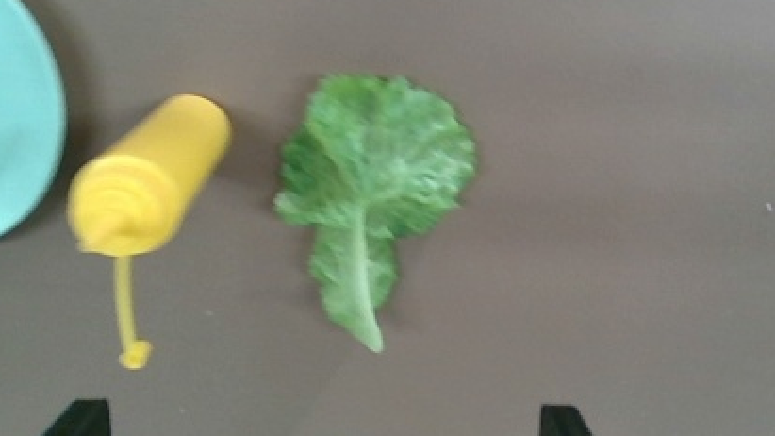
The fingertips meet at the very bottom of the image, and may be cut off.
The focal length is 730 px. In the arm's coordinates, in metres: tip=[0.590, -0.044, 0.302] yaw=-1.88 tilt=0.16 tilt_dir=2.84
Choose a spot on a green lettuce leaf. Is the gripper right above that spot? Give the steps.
Green lettuce leaf: at (381, 153)
Spot straight below the gripper: (356, 123)
Gap right in the picture ~ 0.016 m
Gap up in the picture ~ -0.019 m
Picture right, in the arm's axes = (cos(yaw), sin(yaw)) = (cos(-1.88), sin(-1.88)) = (-0.304, -0.953)
Picture up, in the arm's axes = (-sin(yaw), cos(yaw)) = (0.953, -0.304)
Move = gap right * picture right + gap up * picture up = 0.016 * (-0.304, -0.953) + (-0.019) * (0.953, -0.304) = (-0.023, -0.009) m
New position = tip + move = (0.590, -0.044) + (-0.023, -0.009) = (0.567, -0.053) m
Length of the move = sqrt((-0.023)**2 + (-0.009)**2) = 0.025 m
Lined up (within 0.02 m)? 0.025 >= 0.02, so no
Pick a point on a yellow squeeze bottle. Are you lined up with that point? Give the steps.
Yellow squeeze bottle: at (134, 191)
Spot straight below the gripper: (356, 123)
Gap right in the picture ~ -0.094 m
Gap up in the picture ~ 0.001 m
Picture right, in the arm's axes = (cos(yaw), sin(yaw)) = (cos(-1.88), sin(-1.88)) = (-0.304, -0.953)
Picture up, in the arm's axes = (-sin(yaw), cos(yaw)) = (0.953, -0.304)
Move = gap right * picture right + gap up * picture up = -0.094 * (-0.304, -0.953) + 0.001 * (0.953, -0.304) = (0.030, 0.089) m
New position = tip + move = (0.590, -0.044) + (0.030, 0.089) = (0.620, 0.045) m
Length of the move = sqrt(0.030**2 + 0.089**2) = 0.094 m
Lined up (within 0.02 m)? 0.094 >= 0.02, so no
